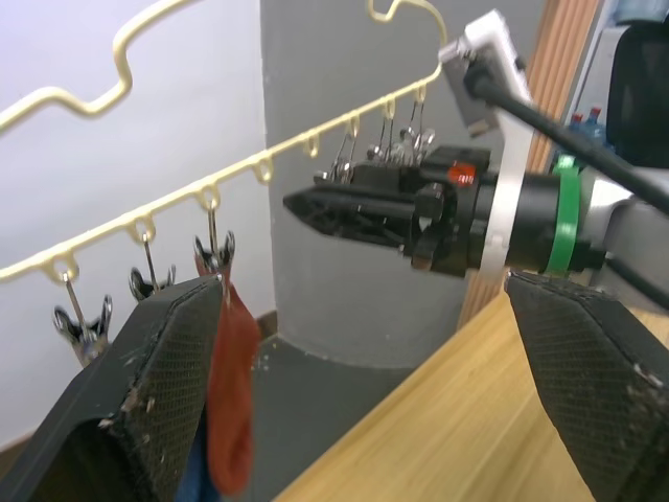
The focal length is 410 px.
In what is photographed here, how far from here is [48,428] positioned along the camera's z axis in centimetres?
5.8

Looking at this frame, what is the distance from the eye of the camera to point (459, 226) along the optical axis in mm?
189

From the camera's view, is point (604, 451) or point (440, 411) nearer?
point (604, 451)

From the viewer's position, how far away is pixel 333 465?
0.30m

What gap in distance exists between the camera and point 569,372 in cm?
7.6

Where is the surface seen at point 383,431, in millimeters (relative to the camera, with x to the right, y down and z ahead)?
(42, 147, 325)

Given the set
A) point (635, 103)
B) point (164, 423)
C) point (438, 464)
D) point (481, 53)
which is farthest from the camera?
point (635, 103)

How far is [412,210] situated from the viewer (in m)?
0.19

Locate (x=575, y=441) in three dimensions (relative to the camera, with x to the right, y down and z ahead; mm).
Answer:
(46, 36, 75)

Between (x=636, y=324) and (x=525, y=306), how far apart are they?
0.03 m

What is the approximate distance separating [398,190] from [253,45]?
848 mm

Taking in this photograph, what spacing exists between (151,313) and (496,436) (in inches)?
13.06

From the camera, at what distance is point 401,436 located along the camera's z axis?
0.32 metres

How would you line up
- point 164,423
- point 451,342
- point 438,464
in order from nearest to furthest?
point 164,423, point 438,464, point 451,342

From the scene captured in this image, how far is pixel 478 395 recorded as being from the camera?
363 millimetres

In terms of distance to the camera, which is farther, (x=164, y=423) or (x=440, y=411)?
(x=440, y=411)

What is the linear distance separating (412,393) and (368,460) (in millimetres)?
81

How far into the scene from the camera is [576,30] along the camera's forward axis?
0.40 metres

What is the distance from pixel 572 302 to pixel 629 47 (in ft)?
3.97

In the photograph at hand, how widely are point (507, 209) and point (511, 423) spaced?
23.8cm

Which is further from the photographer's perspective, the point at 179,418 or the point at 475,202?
the point at 475,202

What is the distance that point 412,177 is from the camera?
8.06 inches

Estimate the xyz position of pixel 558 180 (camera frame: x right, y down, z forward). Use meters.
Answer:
(0.104, -0.031, 0.184)
